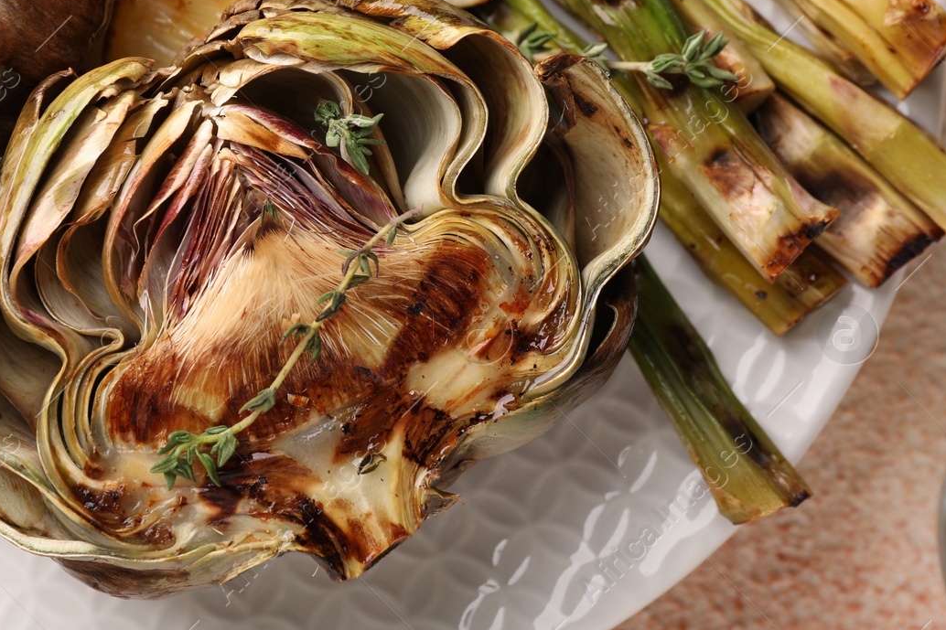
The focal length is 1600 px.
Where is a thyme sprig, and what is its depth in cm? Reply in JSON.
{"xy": [269, 398], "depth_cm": 21.0}
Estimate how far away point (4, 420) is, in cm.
23.2
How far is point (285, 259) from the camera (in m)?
0.216
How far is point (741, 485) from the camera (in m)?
0.258
